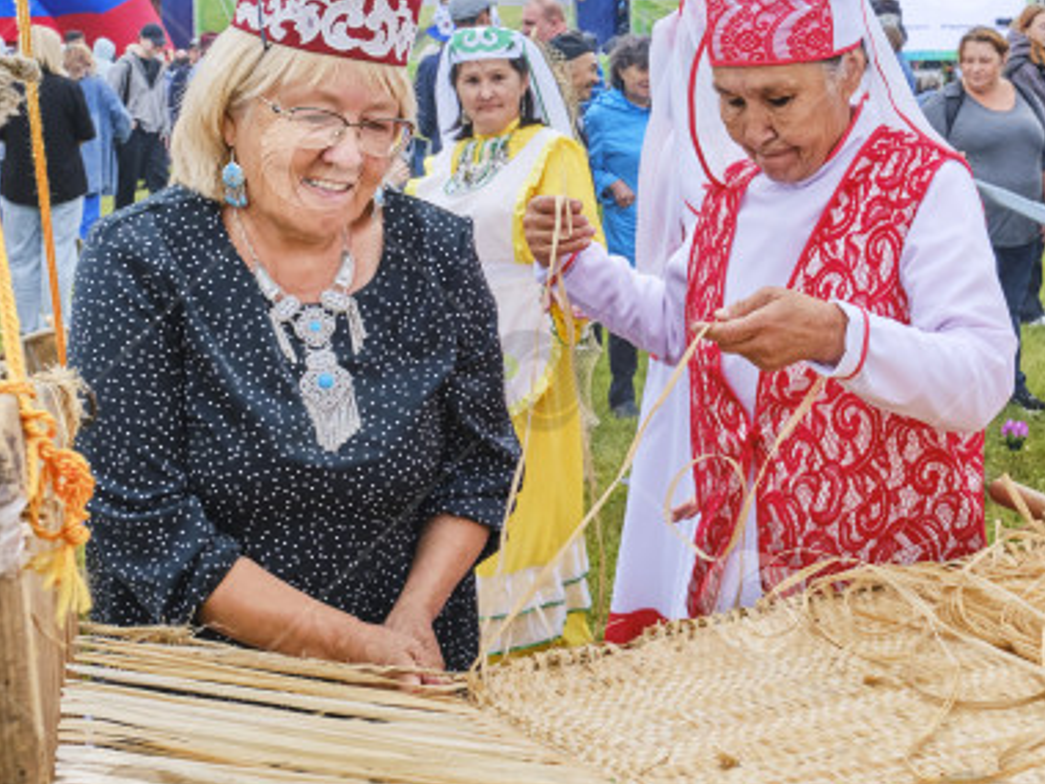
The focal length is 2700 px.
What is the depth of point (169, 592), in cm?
273.7
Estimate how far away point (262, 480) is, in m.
2.784
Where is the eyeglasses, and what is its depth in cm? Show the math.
Pixel: (336, 127)
Opposite edges: (270, 111), (405, 141)
Span in the image = √((405 − 270)² + (141 − 111)²) = 138 px
Physical span ≈ 14.7 cm
Depth = focal length × physical span ÷ span in the image = 2700 × 14.7 ÷ 138 = 287.6 cm
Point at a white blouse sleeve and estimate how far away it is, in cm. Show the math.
Pixel: (941, 320)
Opposite edges: (925, 422), (963, 166)
Span in the image = √((963 − 925)² + (422 − 166)²) = 259 px
Physical span ≈ 30.3 cm
Depth = focal length × physical span ÷ span in the image = 2700 × 30.3 ÷ 259 = 315.9 cm
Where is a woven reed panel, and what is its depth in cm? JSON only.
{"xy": [900, 757], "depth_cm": 254.0}
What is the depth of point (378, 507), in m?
2.879
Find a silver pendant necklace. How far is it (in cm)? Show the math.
Pixel: (317, 342)
Opposite edges: (235, 218), (345, 444)
Span in the image = √((345 − 235)² + (444 − 218)²) = 251 px
Physical span ≈ 26.2 cm
Depth = focal length × physical span ÷ span in the image = 2700 × 26.2 ÷ 251 = 281.8 cm
